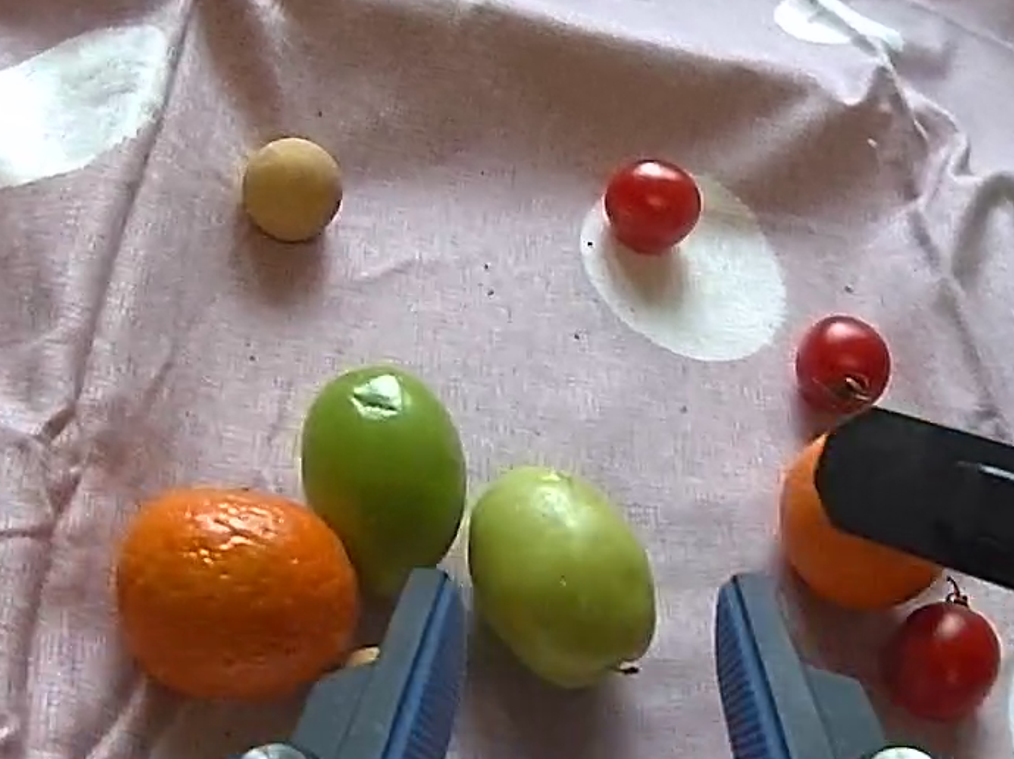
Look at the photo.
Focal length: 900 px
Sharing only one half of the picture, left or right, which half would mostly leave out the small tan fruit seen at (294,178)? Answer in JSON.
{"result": "right"}

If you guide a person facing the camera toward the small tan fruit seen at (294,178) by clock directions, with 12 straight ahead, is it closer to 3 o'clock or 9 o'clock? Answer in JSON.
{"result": "3 o'clock"}

